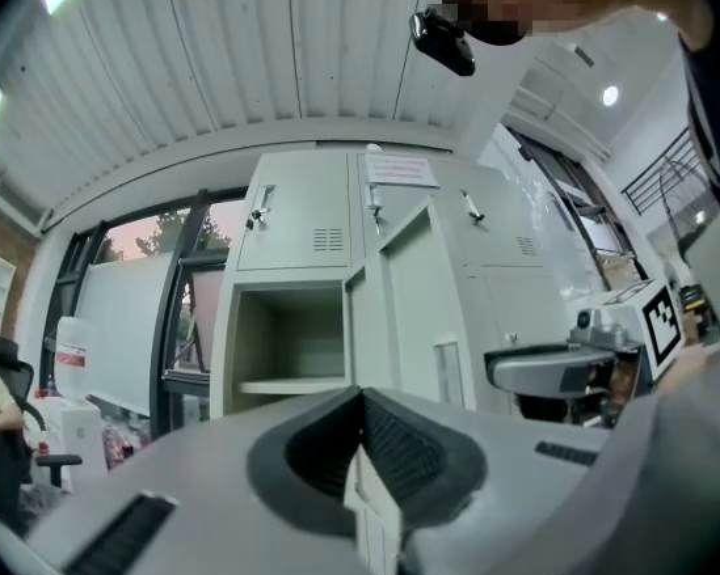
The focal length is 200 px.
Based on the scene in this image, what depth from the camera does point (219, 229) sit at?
1.373 metres

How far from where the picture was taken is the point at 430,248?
0.686 feet

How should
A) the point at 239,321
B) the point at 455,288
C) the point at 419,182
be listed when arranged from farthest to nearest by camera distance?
the point at 419,182, the point at 239,321, the point at 455,288

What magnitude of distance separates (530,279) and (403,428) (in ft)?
1.965

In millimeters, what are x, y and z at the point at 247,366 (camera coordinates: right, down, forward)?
(-262, 182, 408)

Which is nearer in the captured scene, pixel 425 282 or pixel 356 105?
pixel 425 282

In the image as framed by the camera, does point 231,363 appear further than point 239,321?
No

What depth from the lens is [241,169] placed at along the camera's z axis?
1.300m

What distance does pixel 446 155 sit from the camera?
1.374 meters

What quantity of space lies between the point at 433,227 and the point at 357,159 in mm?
515

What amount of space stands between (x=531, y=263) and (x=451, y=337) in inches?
20.78

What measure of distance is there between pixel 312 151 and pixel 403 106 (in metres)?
1.245

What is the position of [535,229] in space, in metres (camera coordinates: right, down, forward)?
(0.595, -0.198, 0.527)

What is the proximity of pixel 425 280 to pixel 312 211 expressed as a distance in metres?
0.370

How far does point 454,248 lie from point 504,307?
35.6 centimetres

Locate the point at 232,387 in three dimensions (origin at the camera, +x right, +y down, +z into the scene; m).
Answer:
(-0.257, 0.200, 0.336)

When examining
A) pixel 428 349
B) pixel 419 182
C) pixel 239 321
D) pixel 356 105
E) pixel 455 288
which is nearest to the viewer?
pixel 455 288

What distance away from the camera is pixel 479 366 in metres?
0.138

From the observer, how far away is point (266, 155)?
1.834ft

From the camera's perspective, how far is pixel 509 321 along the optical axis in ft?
1.305

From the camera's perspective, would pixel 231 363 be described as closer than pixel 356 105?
Yes

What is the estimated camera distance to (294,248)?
430 mm

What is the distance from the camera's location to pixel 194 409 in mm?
1131
